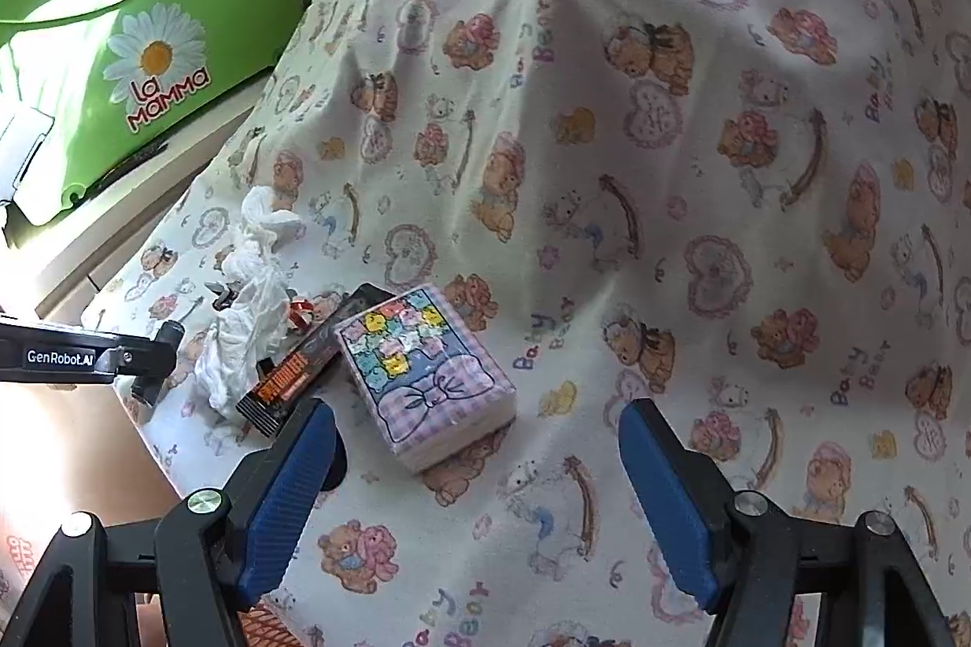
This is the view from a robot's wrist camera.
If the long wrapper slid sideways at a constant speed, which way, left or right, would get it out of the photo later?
Right
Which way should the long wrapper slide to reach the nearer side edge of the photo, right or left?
Left
